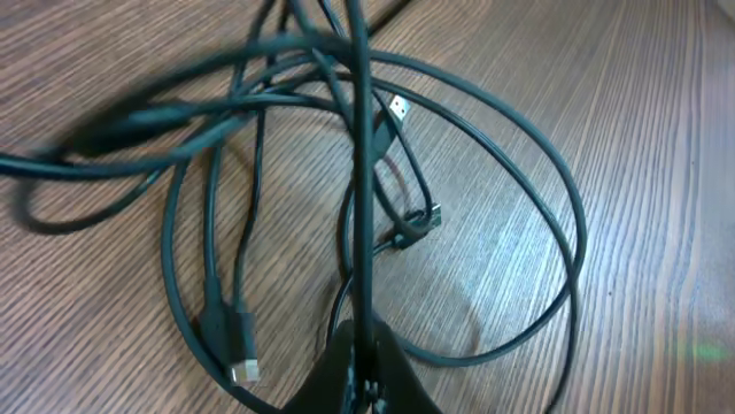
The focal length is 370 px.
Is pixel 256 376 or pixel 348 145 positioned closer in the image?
pixel 256 376

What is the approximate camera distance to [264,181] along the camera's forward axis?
0.561ft

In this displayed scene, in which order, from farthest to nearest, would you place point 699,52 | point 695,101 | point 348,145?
point 699,52 → point 695,101 → point 348,145

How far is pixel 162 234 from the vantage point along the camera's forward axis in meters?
0.144

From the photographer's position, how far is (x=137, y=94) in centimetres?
15.8

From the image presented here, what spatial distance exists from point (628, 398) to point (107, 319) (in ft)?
0.911

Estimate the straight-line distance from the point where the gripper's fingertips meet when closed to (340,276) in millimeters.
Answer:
77

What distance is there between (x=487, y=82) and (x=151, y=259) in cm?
23.4

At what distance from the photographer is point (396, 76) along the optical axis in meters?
0.228

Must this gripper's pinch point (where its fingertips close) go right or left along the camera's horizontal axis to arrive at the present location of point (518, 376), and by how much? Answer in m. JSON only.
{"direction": "right", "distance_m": 0.080}

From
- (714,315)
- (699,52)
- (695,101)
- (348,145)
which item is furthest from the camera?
(699,52)

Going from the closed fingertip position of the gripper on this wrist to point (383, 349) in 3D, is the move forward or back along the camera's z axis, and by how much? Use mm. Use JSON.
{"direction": "back", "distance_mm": 20}

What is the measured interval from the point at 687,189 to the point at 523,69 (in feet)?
0.658

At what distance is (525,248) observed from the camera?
0.227 m

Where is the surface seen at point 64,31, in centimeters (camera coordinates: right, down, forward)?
(-12.8, -7.4, 15.5)

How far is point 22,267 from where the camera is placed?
0.410 ft

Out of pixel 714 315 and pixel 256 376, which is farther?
pixel 714 315

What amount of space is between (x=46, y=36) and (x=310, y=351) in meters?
0.169

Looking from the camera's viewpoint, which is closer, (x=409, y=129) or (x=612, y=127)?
(x=409, y=129)

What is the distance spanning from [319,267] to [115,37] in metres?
0.136

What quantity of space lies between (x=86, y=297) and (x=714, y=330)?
1.320 feet

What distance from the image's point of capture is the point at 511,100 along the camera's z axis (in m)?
0.268

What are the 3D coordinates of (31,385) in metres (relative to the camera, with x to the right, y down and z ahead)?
(-0.106, 0.056, 0.117)

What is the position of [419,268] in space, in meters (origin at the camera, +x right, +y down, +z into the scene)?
(0.026, 0.031, 0.190)

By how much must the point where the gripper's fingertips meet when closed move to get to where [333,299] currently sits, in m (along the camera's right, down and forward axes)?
(-0.014, 0.007, 0.071)

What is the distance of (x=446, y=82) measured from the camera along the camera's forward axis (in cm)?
24.4

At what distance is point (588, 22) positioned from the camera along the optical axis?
1.185ft
